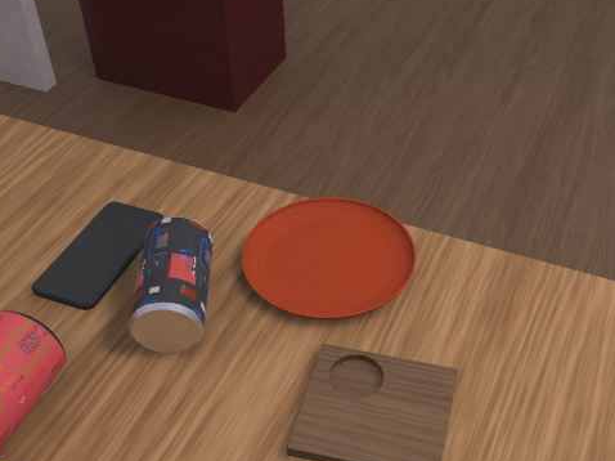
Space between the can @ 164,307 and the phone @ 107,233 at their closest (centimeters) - 2.7 cm
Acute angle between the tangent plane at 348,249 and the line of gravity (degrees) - 90 degrees
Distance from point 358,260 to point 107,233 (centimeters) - 26.5 cm
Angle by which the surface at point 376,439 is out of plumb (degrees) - 90 degrees
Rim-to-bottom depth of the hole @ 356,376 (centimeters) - 0.8 cm
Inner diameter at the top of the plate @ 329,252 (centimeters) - 17.3 cm
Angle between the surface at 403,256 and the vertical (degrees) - 69 degrees
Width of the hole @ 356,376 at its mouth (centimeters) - 4.9 cm
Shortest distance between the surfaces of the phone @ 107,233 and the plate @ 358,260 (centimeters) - 10.1 cm
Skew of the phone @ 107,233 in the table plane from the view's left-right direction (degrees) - 67 degrees
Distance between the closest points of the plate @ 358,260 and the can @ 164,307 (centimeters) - 3.0 cm
